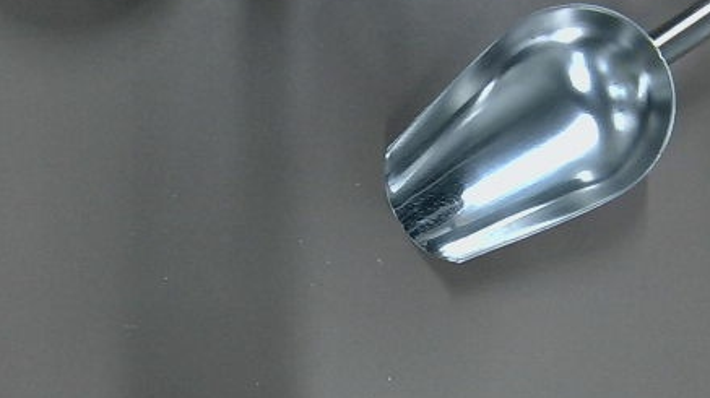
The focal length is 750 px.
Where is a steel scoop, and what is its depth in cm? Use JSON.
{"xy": [540, 135], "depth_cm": 37.1}
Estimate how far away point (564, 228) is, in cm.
40.0
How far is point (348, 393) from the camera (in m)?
0.40
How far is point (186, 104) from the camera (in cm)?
40.6
